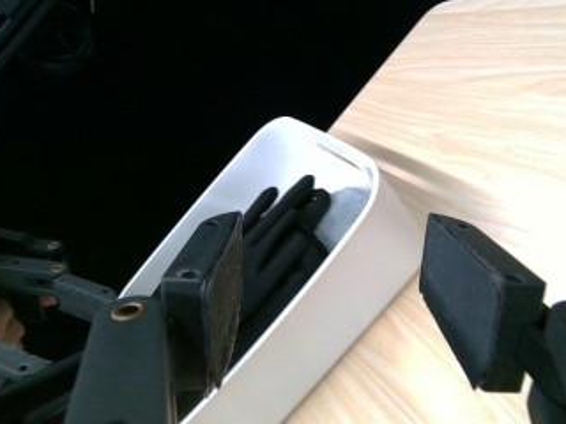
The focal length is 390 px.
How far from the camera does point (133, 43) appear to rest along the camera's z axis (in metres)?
0.849

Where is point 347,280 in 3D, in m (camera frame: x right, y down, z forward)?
(0.042, 0.044, 0.250)

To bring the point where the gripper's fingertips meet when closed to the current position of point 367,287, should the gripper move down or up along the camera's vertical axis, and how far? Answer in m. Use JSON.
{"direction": "down", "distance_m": 0.046}

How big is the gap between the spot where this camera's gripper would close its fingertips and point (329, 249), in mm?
182

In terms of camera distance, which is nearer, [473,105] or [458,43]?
[473,105]

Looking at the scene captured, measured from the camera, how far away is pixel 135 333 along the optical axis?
0.061 metres

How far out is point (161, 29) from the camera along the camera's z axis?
855mm

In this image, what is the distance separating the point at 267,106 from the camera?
1031 mm

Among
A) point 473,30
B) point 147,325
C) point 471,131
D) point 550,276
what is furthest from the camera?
point 473,30

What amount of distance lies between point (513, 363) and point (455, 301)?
17 millimetres

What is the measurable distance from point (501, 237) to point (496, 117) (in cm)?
12.0

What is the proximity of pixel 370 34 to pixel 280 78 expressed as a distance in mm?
287

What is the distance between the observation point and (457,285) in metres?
0.084

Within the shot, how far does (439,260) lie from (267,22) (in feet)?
3.142

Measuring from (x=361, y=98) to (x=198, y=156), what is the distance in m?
0.626

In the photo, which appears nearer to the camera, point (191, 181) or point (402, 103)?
point (402, 103)

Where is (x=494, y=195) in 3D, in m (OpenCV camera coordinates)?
(0.162, -0.013, 0.290)

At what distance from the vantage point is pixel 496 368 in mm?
72

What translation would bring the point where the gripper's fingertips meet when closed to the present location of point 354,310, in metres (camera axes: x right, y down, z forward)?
(0.039, 0.063, 0.160)

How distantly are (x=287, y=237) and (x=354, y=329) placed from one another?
85 millimetres

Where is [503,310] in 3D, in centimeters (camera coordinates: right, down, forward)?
(4.0, 1.8, 6.8)

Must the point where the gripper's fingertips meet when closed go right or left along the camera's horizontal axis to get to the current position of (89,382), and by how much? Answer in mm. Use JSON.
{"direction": "left", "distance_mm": 38}

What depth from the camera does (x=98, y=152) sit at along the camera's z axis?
0.923 m

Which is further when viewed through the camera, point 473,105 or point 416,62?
point 416,62

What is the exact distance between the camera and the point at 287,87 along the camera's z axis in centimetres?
102.5

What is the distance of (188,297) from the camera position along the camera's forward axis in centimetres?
6.9

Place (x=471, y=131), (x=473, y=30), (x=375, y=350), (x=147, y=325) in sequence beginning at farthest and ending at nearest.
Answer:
(x=473, y=30)
(x=471, y=131)
(x=375, y=350)
(x=147, y=325)
